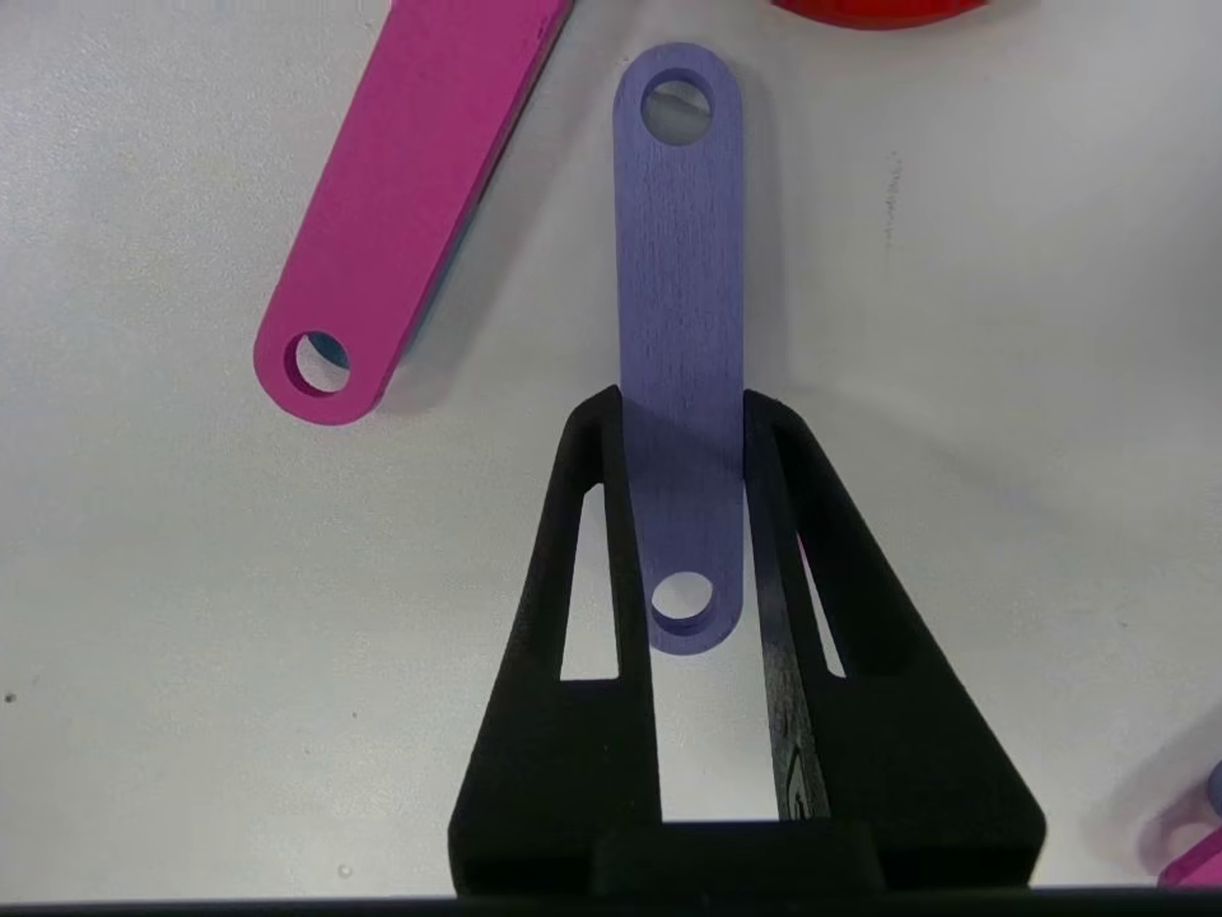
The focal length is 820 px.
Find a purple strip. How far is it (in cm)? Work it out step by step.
Pixel: (679, 255)
Edges: (619, 350), (743, 348)
Apparent size = √((743 − 619)² + (350 − 348)²) = 124 px
Real size ≈ 1.7 cm
Distance = focal length × real size ÷ apparent size = 820 × 1.7 ÷ 124 = 11.2 cm
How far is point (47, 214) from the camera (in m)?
0.126
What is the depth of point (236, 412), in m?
0.134
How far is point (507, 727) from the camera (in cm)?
7.5
